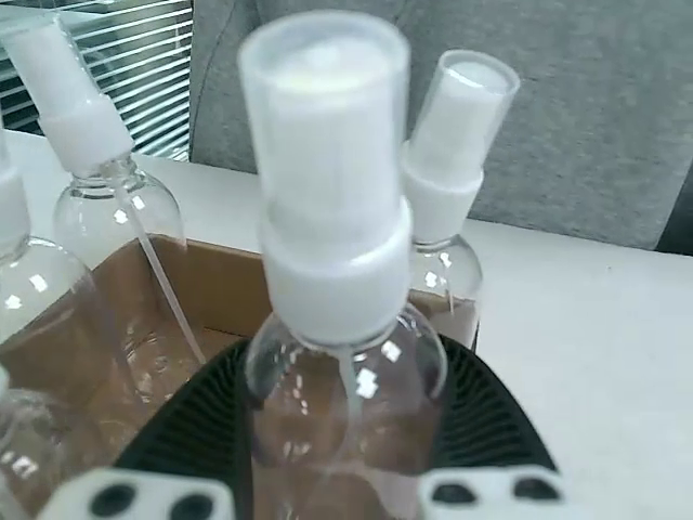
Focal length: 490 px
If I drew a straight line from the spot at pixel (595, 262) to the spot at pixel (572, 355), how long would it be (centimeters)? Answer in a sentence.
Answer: In the real scene, the spot at pixel (595, 262) and the spot at pixel (572, 355) are separated by 9.2 centimeters, point to point.
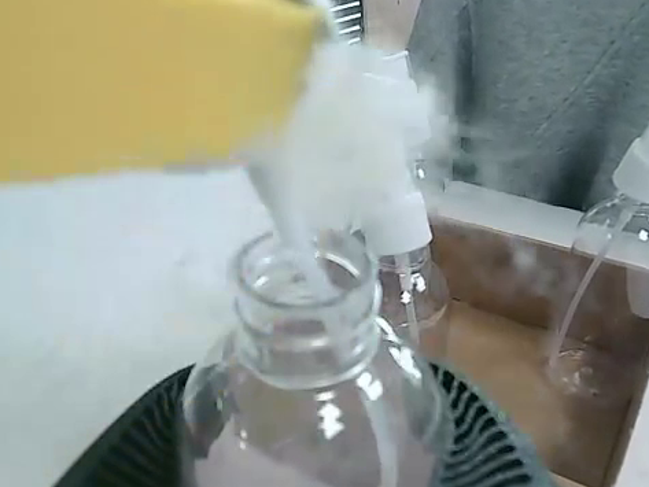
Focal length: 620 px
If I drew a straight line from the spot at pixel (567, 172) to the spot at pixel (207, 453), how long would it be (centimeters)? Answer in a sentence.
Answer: In the real scene, the spot at pixel (567, 172) and the spot at pixel (207, 453) are separated by 48.8 centimeters, point to point.
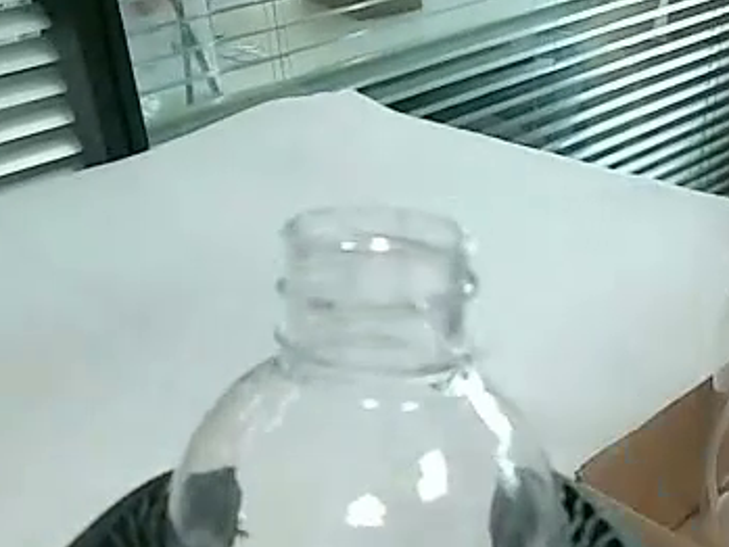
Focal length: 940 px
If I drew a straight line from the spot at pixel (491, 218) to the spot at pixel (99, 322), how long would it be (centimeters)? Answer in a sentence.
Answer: In the real scene, the spot at pixel (491, 218) and the spot at pixel (99, 322) are separated by 25.5 centimeters, point to point.
